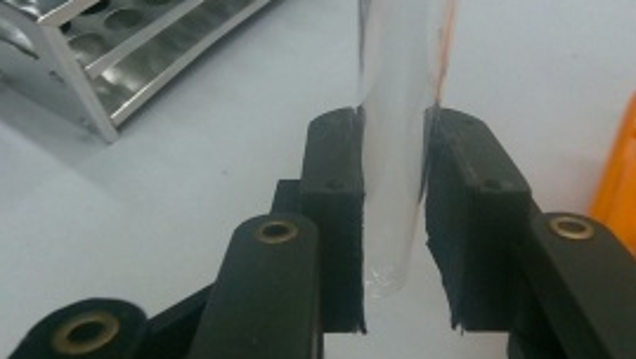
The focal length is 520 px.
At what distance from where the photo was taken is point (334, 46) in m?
0.295

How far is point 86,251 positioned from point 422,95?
0.182 meters

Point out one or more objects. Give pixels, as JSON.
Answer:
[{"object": "clear glass tube", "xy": [405, 53]}]

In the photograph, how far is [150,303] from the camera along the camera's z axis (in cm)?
20.5

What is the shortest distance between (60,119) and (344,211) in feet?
0.790

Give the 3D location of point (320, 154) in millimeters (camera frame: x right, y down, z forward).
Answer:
(1, -4, 90)

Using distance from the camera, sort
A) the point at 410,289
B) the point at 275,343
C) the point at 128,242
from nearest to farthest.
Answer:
the point at 275,343, the point at 410,289, the point at 128,242

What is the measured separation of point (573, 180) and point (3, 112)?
28.8 centimetres

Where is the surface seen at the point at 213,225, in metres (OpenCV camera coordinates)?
(-0.044, 0.020, 0.225)

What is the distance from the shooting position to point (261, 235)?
0.075 m

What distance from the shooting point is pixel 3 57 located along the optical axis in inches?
10.37

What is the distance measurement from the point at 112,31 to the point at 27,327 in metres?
0.130

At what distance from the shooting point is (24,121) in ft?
0.905

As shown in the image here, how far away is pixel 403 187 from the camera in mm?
101

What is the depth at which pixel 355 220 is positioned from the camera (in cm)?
8.0

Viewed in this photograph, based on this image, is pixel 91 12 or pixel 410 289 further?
pixel 91 12

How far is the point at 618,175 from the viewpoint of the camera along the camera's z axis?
165 mm

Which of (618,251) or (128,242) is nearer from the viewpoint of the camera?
(618,251)
